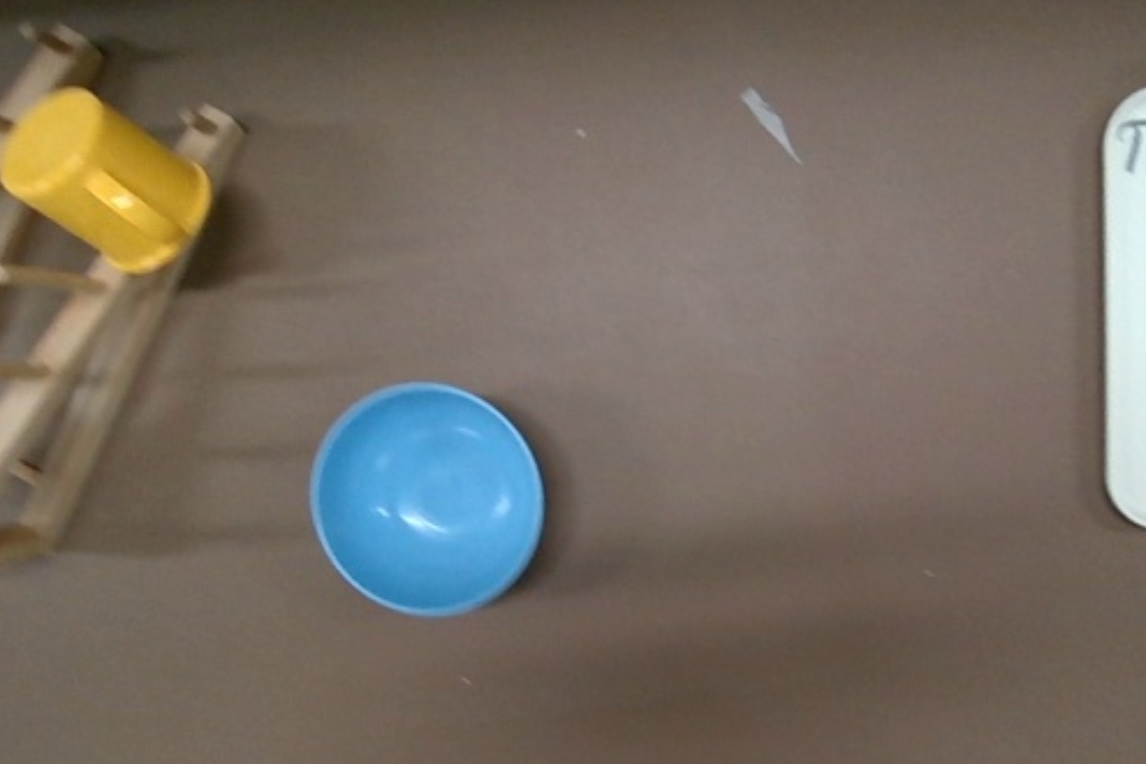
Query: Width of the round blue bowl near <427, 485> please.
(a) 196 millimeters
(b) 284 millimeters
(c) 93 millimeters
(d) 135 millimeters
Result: (d) 135 millimeters
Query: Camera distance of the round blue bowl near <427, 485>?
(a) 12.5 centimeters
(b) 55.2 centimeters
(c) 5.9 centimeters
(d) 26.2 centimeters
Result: (b) 55.2 centimeters
